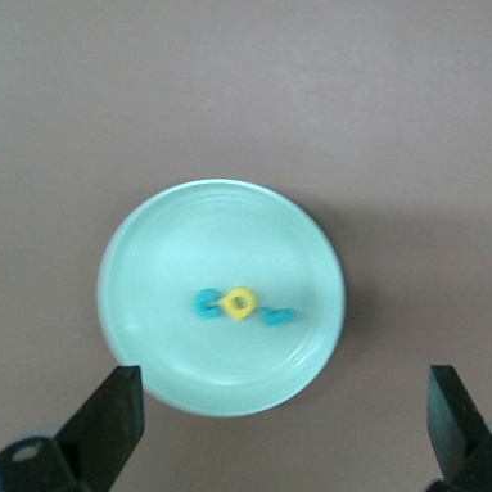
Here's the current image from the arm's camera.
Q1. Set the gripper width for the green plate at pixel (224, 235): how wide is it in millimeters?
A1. 199 millimeters

